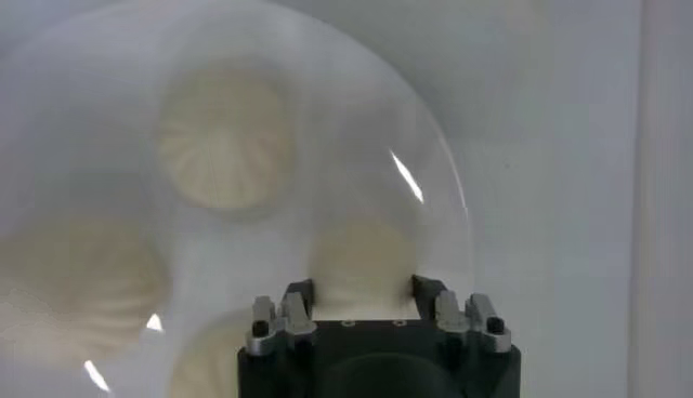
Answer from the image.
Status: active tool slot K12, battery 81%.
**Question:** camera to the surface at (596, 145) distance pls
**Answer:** Seen from the camera, the surface at (596, 145) lies at a depth of 31.6 cm.

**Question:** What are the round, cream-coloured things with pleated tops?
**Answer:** Steamed buns or dumplings

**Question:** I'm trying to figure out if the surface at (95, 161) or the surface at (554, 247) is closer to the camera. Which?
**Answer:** Of the surface at (95, 161) and the surface at (554, 247), the shallower in depth is the surface at (95, 161).

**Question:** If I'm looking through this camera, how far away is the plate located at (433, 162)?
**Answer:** The plate located at (433, 162) is at a depth of 24.4 cm.

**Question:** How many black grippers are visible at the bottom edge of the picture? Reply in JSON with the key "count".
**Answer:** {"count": 1}

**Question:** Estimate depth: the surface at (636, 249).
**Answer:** The distance between the lens and the surface at (636, 249) is 33.6 cm.

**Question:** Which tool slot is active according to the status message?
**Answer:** The active tool slot is K12.

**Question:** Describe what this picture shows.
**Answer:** A black gripper reaches around one of several pale, pleated buns that sit on or under a clear round surface over a white background.

